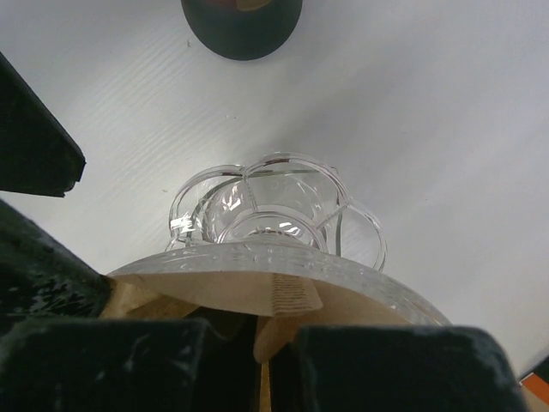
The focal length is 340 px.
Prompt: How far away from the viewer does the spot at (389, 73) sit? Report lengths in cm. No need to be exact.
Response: 27 cm

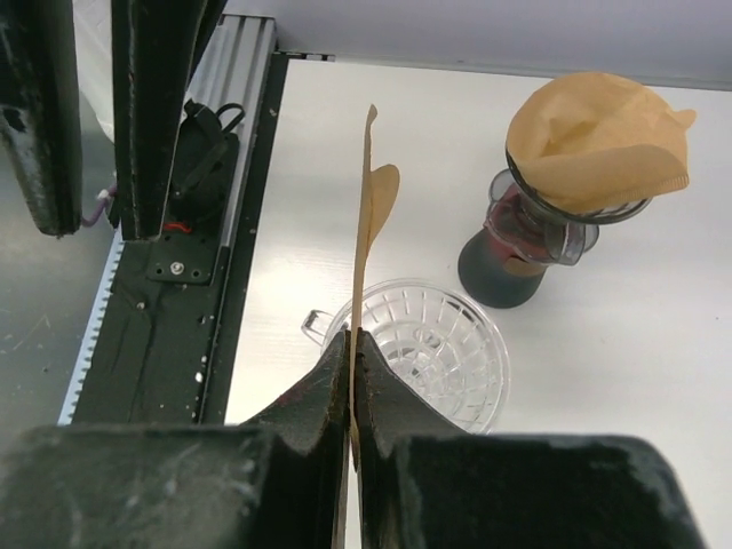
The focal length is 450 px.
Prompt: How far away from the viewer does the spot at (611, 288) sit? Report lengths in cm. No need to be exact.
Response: 50 cm

